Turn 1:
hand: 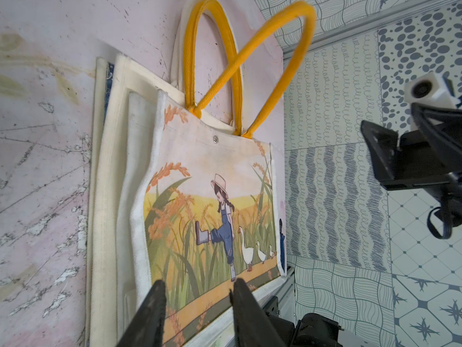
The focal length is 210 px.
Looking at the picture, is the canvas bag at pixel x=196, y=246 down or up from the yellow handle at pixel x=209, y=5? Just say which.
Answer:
Down.
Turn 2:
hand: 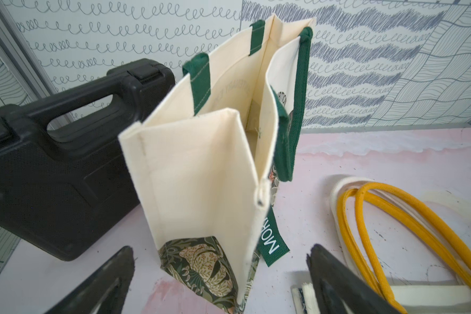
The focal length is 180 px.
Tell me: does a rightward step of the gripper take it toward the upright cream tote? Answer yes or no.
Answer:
No.
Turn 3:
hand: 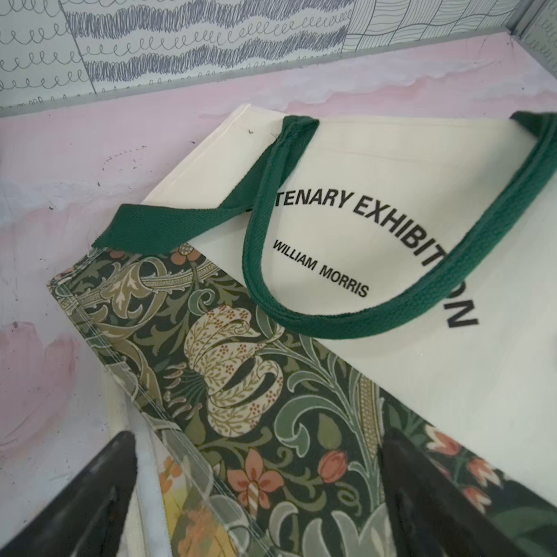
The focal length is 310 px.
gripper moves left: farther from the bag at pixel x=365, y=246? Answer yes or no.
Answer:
Yes.
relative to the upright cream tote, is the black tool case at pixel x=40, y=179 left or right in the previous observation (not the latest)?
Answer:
Left.
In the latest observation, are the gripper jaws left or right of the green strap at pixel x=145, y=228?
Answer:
Right.
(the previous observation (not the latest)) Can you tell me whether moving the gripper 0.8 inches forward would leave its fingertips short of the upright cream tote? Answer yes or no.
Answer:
Yes.
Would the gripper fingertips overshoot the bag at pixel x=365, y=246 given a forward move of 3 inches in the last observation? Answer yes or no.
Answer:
No.
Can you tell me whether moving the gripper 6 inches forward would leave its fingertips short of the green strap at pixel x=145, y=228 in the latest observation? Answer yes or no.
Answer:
Yes.
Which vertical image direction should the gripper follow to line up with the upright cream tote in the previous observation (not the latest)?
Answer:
Up.
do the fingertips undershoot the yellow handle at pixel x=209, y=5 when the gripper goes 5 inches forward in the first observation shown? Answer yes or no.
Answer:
Yes.
